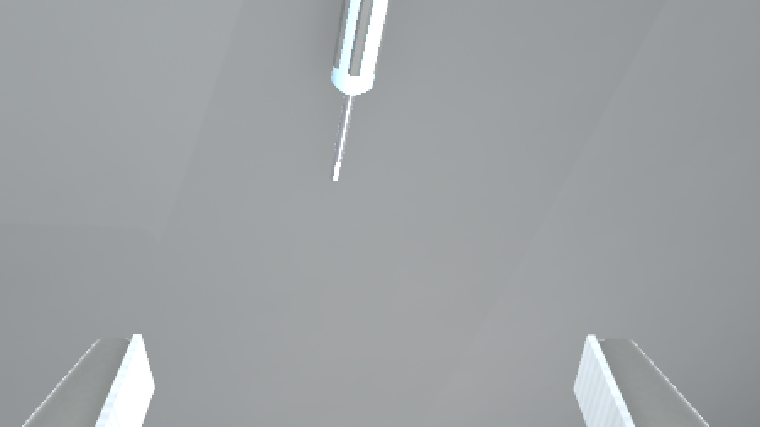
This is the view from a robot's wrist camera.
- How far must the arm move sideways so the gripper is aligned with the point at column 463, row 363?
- 0.072 meters to the right
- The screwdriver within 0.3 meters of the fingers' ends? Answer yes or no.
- yes
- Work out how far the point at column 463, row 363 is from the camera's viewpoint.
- 0.422 meters
